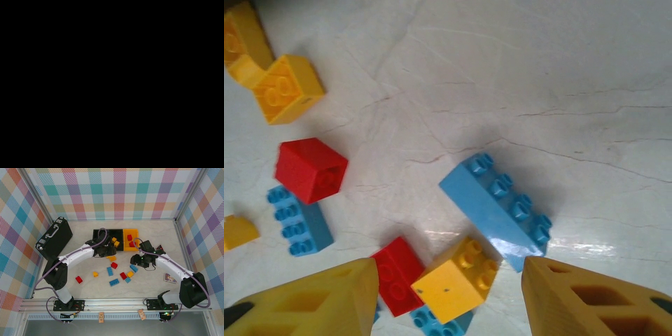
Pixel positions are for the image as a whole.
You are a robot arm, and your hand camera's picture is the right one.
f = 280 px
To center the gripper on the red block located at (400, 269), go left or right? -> left
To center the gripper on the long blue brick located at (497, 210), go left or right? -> right
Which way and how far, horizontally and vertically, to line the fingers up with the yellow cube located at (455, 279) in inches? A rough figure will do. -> right 0, down 2
